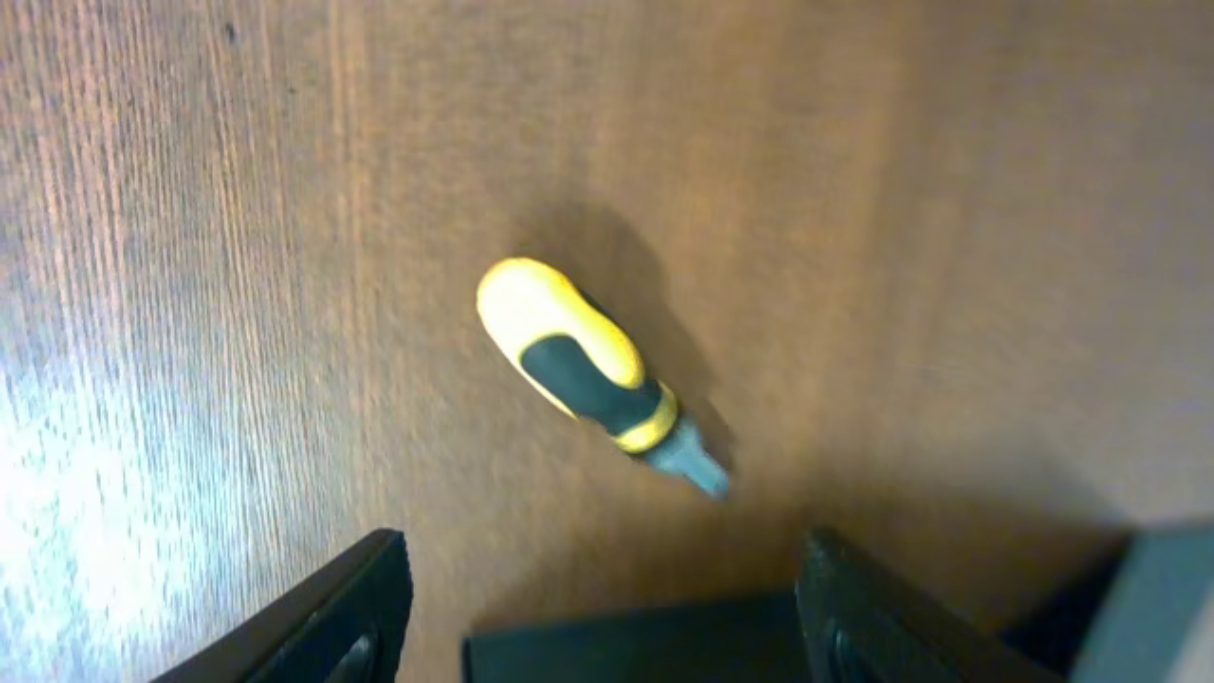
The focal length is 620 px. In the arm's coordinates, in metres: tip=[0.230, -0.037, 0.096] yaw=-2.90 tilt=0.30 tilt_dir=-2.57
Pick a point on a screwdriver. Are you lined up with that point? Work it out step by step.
Screwdriver: pixel (562, 342)
Where the gripper would land: (524, 367)
Offset right in the picture ≈ 0.010 m
Offset up in the picture ≈ 0.007 m
Picture right, in the arm's axes = (cos(yaw), sin(yaw)) = (cos(-2.90), sin(-2.90)) = (-0.971, -0.239)
Picture up, in the arm's axes = (-sin(yaw), cos(yaw)) = (0.239, -0.971)
Move = offset right * picture right + offset up * picture up = 0.010 * (-0.971, -0.239) + 0.007 * (0.239, -0.971) = (-0.008, -0.009) m
Goal = tip + move = (0.230, -0.037) + (-0.008, -0.009) = (0.222, -0.046) m
Distance to move = sqrt((-0.008)^2 + (-0.009)^2) = 0.012 m
Lined up (within 0.02 m)? 0.012 < 0.02, so yes
